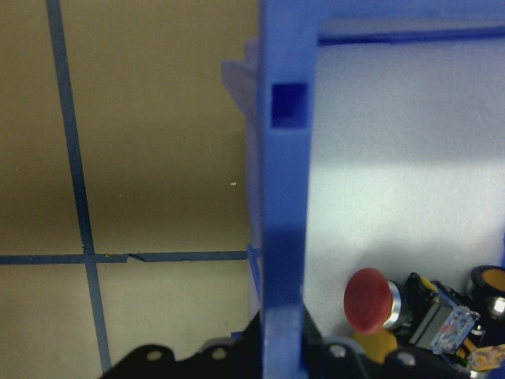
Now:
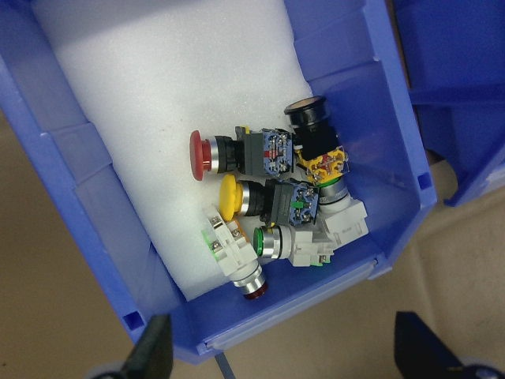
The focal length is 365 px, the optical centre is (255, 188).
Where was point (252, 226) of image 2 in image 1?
out of view
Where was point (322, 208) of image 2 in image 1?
out of view
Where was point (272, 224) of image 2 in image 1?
out of view
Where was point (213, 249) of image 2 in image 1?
out of view
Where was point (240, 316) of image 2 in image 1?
out of view
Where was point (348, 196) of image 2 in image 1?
out of view
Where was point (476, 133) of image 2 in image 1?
out of view
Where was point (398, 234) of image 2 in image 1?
out of view
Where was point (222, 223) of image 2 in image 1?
out of view
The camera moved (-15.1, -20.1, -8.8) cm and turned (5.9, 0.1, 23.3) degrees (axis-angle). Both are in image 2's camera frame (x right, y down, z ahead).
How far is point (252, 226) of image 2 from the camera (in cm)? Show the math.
Same point in image 1: out of view, so can't triangulate
Estimated depth ~ 30.7 cm
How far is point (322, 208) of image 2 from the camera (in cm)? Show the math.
Same point in image 1: out of view, so can't triangulate
Estimated depth ~ 30.4 cm
